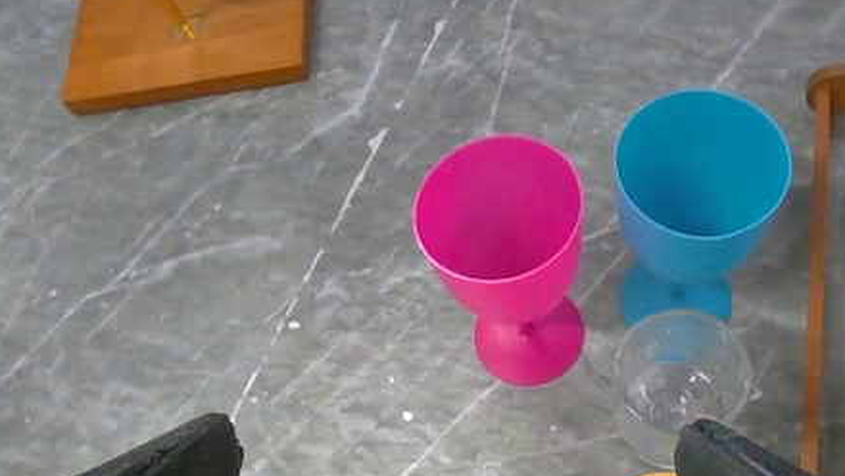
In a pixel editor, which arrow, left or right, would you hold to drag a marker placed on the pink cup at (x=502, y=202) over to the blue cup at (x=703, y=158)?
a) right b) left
a) right
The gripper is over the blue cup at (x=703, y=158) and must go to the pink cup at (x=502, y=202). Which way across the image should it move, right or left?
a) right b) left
b) left
